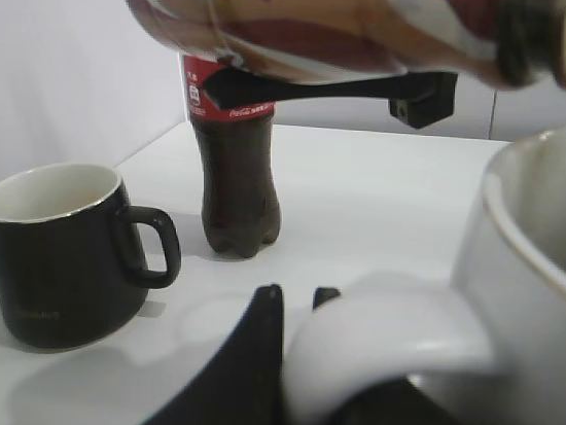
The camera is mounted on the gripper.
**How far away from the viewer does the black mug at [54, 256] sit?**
Approximately 28.5 centimetres.

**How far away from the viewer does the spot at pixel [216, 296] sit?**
Approximately 34.9 centimetres.

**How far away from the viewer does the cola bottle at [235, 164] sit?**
Approximately 35.5 centimetres.

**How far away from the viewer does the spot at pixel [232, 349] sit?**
Approximately 8.9 centimetres.

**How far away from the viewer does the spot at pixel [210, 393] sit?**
Approximately 7.6 centimetres.

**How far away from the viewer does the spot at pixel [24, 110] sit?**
Approximately 42.5 centimetres.

